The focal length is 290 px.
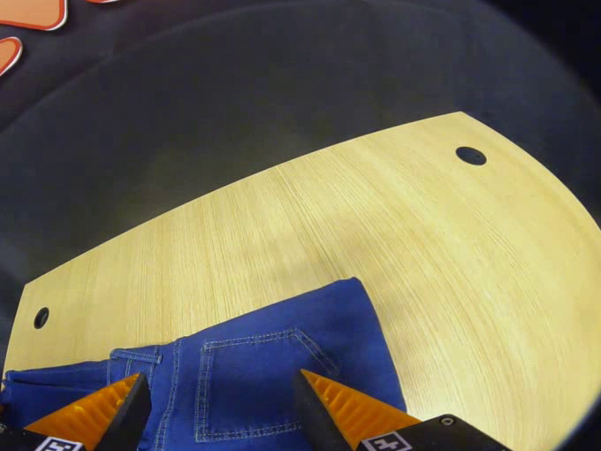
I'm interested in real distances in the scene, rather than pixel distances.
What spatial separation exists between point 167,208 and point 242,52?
0.32 metres

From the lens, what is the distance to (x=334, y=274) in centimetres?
31.5

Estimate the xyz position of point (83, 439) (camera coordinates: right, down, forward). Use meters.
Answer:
(-0.068, 0.085, 0.048)

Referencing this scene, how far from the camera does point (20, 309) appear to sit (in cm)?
38.9

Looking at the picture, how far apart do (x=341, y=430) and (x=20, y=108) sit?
452 millimetres

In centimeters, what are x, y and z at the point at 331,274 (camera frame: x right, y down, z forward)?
(3.7, 6.1, 31.6)

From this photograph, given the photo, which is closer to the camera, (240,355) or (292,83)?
(240,355)

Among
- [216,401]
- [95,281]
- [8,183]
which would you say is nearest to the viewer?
[216,401]

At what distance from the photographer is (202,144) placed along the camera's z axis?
1.238ft

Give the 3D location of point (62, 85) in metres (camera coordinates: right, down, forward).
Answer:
(-0.254, -0.210, 0.208)

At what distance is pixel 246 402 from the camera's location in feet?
0.60

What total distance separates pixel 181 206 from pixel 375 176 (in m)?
0.33

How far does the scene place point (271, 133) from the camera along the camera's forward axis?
407 mm

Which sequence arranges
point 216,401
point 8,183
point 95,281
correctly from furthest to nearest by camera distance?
point 95,281 > point 8,183 > point 216,401

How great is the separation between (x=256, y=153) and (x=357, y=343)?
0.34 meters

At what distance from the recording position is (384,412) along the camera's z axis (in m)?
0.09

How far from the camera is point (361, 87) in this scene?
386mm

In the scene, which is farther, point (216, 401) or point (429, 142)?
point (429, 142)

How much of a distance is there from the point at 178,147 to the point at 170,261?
0.637ft

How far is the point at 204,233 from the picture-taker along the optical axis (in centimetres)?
40.6

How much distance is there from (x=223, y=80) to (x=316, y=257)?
27.5 cm

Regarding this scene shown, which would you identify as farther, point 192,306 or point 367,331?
point 192,306

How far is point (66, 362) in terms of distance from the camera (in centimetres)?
28.5
